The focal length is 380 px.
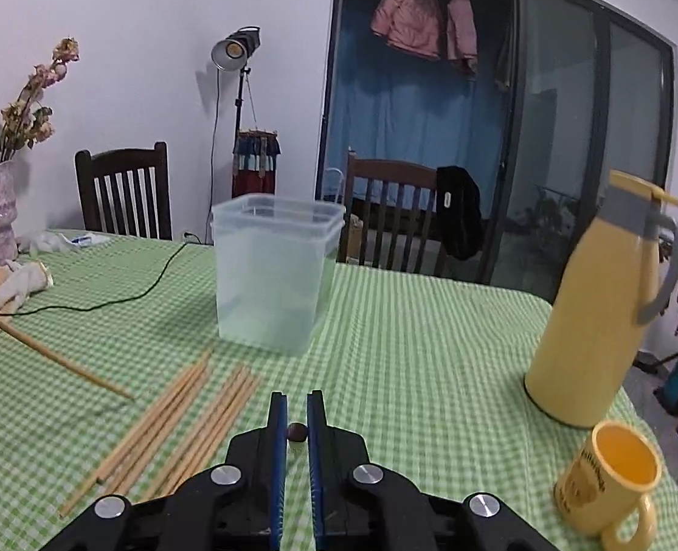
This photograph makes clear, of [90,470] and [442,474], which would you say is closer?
[90,470]

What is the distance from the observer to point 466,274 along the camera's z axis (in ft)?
7.836

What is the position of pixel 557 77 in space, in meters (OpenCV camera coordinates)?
(1.350, -1.213, 1.758)

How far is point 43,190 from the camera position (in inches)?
32.17

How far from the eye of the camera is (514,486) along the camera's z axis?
0.951 feet

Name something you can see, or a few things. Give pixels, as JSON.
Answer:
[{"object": "clear plastic container", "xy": [272, 280]}]

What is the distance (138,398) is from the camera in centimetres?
33.7

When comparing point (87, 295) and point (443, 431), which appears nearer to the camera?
point (443, 431)

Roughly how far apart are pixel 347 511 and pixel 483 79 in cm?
334.6

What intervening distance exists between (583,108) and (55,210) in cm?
266.3

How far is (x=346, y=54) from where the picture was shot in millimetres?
2812

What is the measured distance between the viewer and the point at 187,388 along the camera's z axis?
0.367 metres

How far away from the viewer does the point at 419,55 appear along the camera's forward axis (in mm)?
2381

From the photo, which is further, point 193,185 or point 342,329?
point 193,185

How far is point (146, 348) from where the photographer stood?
0.423 meters

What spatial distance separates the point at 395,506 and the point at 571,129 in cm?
247.5

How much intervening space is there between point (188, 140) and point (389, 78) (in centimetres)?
196.0

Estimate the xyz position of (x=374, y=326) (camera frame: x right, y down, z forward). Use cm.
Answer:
(5.4, 7.6, 56.6)
